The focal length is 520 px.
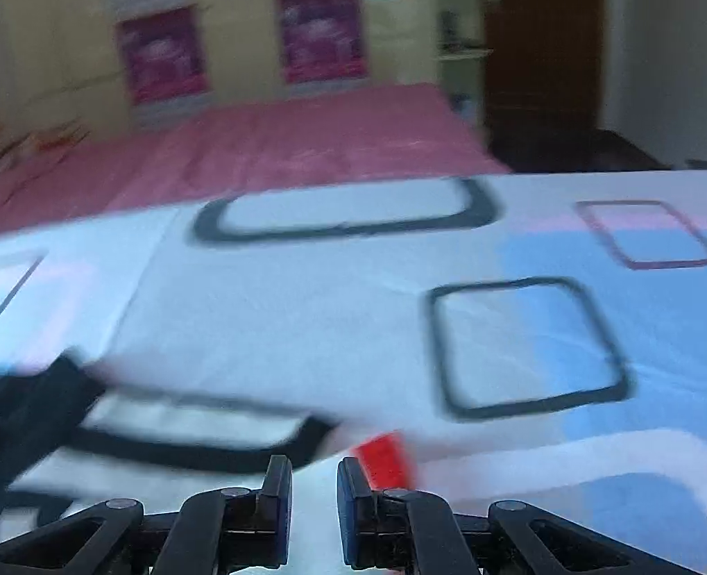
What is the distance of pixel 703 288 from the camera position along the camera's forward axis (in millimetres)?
289

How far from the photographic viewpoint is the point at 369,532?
0.09 m

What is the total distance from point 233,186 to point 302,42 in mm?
1362

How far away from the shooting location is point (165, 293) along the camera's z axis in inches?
12.75

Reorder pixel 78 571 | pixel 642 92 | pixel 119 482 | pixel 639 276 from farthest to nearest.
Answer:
1. pixel 642 92
2. pixel 639 276
3. pixel 119 482
4. pixel 78 571

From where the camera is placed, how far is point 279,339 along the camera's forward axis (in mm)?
277

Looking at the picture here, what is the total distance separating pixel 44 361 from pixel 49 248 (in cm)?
17.4

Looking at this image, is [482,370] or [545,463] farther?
[482,370]

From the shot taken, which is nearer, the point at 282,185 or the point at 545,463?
the point at 545,463

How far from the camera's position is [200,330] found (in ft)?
0.94

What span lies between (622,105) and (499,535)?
324.6 cm

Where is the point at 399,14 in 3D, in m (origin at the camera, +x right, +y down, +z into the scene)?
(0.223, -1.228, 2.084)

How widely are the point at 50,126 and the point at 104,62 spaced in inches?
16.56

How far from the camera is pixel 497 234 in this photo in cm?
36.0

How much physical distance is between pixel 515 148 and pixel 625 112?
82.4 centimetres

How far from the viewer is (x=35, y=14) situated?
181.9 cm

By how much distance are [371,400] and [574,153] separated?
2.72 metres

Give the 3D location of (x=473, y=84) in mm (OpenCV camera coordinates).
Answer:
(646, -1091, 2567)

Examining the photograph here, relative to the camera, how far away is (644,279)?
0.990 feet

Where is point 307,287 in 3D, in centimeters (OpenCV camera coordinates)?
(-2.9, 0.0, 31.8)

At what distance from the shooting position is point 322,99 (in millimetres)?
1674

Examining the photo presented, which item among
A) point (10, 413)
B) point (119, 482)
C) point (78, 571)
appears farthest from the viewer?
point (10, 413)

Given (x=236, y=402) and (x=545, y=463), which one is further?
(x=236, y=402)
